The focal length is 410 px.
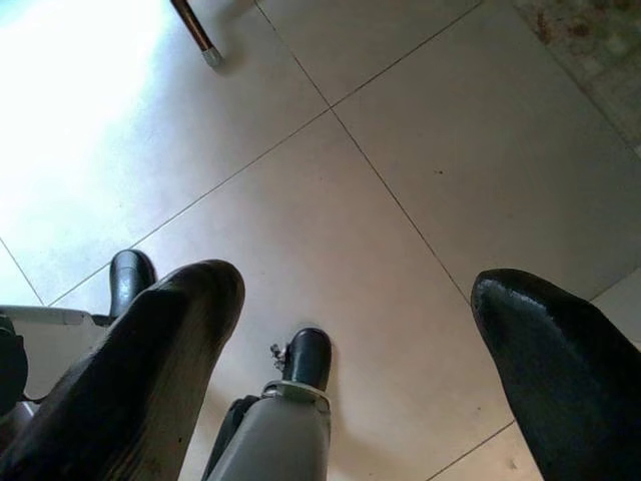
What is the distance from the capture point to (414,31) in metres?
0.661

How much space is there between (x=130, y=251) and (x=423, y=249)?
480mm

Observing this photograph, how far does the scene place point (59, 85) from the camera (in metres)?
0.686

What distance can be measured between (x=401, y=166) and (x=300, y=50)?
256 mm

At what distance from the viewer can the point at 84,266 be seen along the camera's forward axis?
2.237ft

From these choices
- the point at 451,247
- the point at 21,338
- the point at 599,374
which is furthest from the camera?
the point at 451,247

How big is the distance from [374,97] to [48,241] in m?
0.597

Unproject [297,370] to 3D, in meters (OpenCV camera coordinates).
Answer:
(-0.033, 0.198, 0.601)

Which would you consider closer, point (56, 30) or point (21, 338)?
point (21, 338)

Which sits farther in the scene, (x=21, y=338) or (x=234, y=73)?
(x=234, y=73)

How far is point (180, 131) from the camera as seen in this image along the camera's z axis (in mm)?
679

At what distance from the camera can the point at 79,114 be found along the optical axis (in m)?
0.683

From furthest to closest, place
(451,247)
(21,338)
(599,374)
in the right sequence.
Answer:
(451,247) > (21,338) > (599,374)

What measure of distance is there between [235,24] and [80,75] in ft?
0.908

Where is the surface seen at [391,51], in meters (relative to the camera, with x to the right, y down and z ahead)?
(0.116, -0.301, 0.662)

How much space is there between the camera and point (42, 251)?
26.97 inches

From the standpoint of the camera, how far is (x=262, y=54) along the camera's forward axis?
66.6 centimetres

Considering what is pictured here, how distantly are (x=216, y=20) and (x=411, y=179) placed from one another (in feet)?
1.380

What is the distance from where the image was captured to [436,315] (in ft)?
2.142

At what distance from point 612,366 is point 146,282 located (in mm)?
687

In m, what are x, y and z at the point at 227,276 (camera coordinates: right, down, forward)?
(-0.022, 0.009, 0.096)

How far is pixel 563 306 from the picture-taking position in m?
0.071

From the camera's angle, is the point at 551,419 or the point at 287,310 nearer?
the point at 551,419
